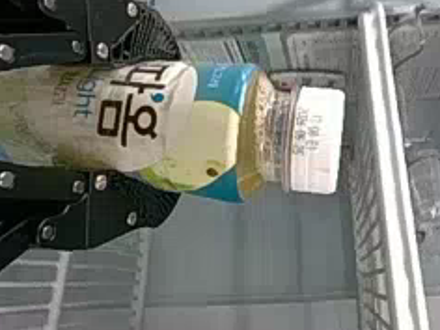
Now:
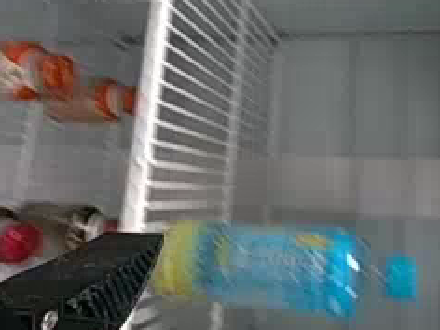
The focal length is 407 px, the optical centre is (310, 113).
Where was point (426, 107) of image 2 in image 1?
[325, 233]
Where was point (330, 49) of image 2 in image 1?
hidden
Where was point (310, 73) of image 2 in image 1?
[190, 200]
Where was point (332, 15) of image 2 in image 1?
hidden
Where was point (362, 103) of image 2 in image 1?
[252, 234]
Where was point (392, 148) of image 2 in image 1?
[289, 288]
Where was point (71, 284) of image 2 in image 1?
on the gripper
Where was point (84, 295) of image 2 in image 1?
on the gripper
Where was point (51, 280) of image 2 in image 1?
on the gripper
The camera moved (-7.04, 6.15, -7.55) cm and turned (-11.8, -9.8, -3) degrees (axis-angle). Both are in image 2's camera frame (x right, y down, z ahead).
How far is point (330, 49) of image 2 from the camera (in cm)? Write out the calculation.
In image 1: hidden, so can't triangulate
Depth ≈ 67.1 cm
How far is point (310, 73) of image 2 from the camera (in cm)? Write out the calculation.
In image 1: (190, 200)
Lens distortion: small
Without the rotation = (190, 200) rotated by (11.8, 9.8, 3) degrees = (263, 109)
Parallax in x = 263 − 310 = -47 px
Pixels from centre = 263 − 310 = -47 px
Depth = (focal length × move right − pixels from centre × move ahead) ÷ parallax = (407 × (-7.04) − (-47) × (-7.55)) ÷ (-47) = (-2865.28 − 354.85) ÷ (-47) = -3220.13 ÷ (-47) = 68.5 cm
